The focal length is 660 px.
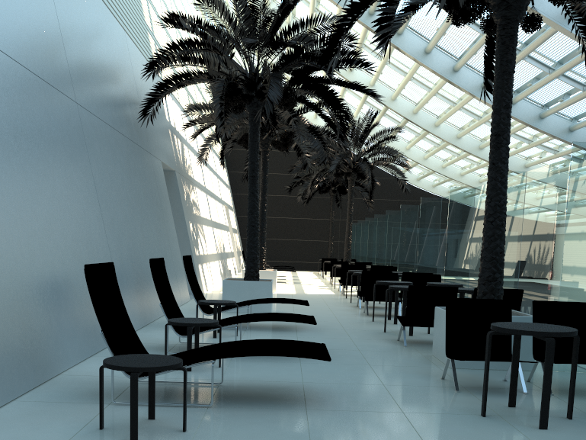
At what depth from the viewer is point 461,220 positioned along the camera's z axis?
13.4 meters

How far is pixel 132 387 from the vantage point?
171 inches

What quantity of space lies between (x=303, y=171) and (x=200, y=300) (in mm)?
16029

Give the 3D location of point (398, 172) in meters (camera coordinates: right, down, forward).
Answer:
(4.23, -1.84, 27.38)

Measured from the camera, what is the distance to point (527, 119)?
2002 centimetres

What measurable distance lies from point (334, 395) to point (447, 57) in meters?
15.9

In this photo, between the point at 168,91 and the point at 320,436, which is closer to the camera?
the point at 320,436

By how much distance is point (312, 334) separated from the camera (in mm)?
10319

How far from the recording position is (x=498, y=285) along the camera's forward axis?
26.7 ft

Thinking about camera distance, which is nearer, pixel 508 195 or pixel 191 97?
pixel 508 195

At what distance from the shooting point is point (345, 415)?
526cm

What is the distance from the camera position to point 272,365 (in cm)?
743

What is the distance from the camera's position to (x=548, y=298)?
9246 millimetres

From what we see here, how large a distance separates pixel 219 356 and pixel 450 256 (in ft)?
28.8

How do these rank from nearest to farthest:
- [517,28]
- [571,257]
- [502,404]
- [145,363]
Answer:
[145,363], [502,404], [571,257], [517,28]

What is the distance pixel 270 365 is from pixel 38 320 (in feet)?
8.31

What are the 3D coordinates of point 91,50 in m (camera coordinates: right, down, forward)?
(-3.20, -2.63, 11.21)

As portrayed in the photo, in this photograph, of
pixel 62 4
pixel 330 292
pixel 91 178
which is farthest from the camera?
pixel 330 292

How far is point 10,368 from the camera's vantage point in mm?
5484

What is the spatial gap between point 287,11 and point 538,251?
6.92m

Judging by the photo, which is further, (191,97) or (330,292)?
(191,97)

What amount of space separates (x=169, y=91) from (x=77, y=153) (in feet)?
15.7

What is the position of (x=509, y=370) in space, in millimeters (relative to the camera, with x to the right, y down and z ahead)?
(2298, 1576, 6862)
